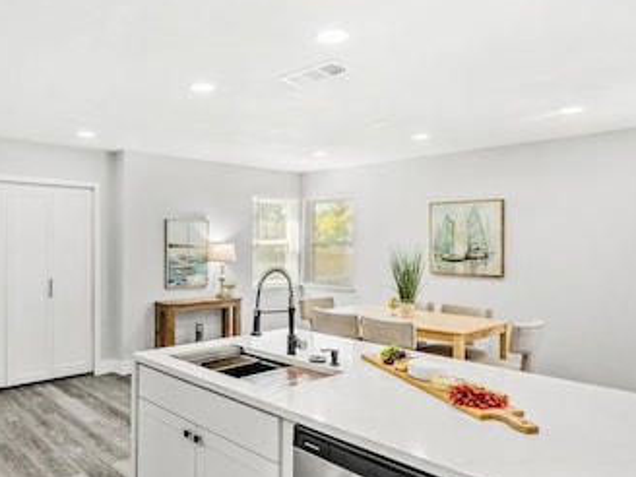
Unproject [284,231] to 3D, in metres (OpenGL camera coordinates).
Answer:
(-0.54, 0.10, -7.59)

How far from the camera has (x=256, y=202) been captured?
7.14 metres

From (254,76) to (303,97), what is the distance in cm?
59

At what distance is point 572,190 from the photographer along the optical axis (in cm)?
543

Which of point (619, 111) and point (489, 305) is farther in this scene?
point (489, 305)

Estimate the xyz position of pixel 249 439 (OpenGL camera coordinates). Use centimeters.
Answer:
(-26, -73, -189)

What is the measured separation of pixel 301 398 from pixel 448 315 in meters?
3.64

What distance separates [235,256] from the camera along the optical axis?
21.6 feet

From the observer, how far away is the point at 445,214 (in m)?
6.28

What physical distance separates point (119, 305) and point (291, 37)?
3931 millimetres

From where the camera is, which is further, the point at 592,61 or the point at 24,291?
the point at 24,291

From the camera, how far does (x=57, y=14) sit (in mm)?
2192

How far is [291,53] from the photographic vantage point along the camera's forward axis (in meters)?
2.82

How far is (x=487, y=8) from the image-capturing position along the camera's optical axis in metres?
2.39

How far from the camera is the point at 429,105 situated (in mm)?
4051

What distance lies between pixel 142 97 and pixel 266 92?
0.88 meters

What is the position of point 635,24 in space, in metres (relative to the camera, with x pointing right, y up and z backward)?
(1.44, 1.00, -2.67)

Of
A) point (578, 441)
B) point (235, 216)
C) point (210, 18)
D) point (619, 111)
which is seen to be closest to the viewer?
point (578, 441)

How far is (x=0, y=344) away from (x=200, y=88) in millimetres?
3365

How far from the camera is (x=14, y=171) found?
188 inches

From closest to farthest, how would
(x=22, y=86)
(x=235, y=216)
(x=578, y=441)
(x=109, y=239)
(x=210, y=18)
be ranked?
(x=578, y=441), (x=210, y=18), (x=22, y=86), (x=109, y=239), (x=235, y=216)

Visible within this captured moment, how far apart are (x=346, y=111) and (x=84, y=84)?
1.97 meters

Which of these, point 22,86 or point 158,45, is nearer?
point 158,45
